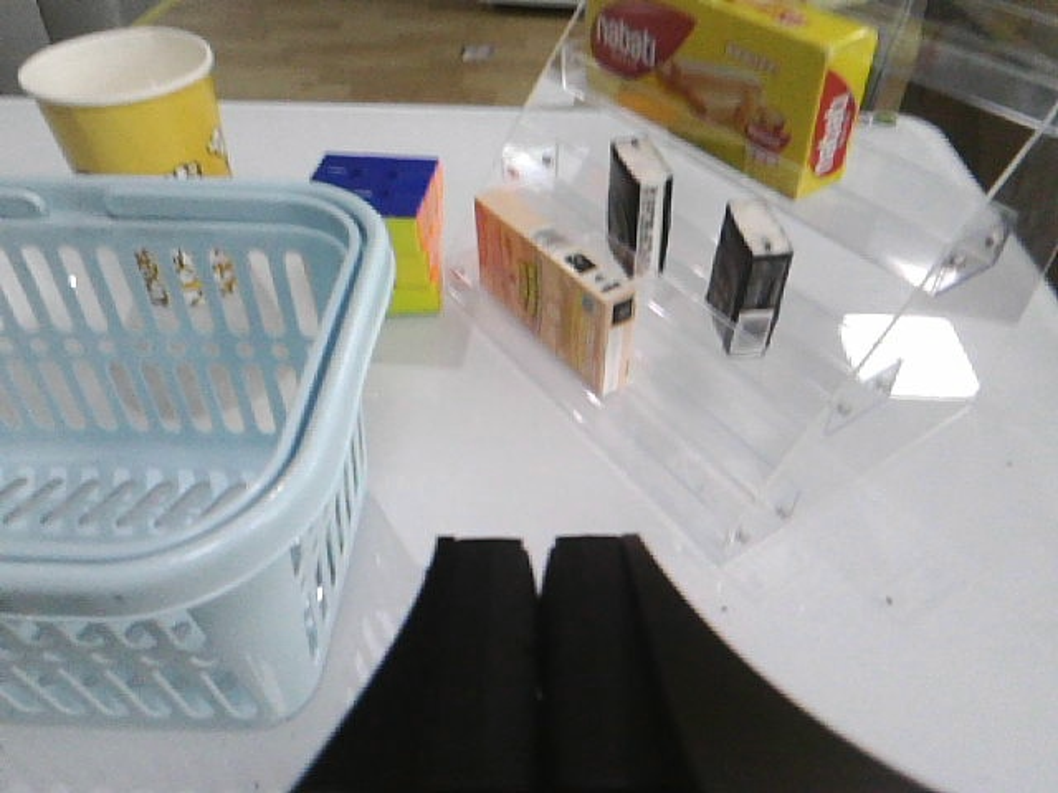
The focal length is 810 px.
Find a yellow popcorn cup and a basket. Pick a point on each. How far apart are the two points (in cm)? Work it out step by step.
Yellow popcorn cup: at (126, 98), depth ≈ 49.3 cm
Basket: at (189, 322), depth ≈ 43.2 cm
Gap in the image plane ≈ 15.2 cm
Depth gap = 49.3 - 43.2 = 6.1 cm
Distance = sqrt(gap in the image plane^2 + depth gap^2) = sqrt(15.2^2 + 6.1^2) = 16.4 cm
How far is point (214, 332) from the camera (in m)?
0.437
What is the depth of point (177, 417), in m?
0.482
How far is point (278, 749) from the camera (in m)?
0.378
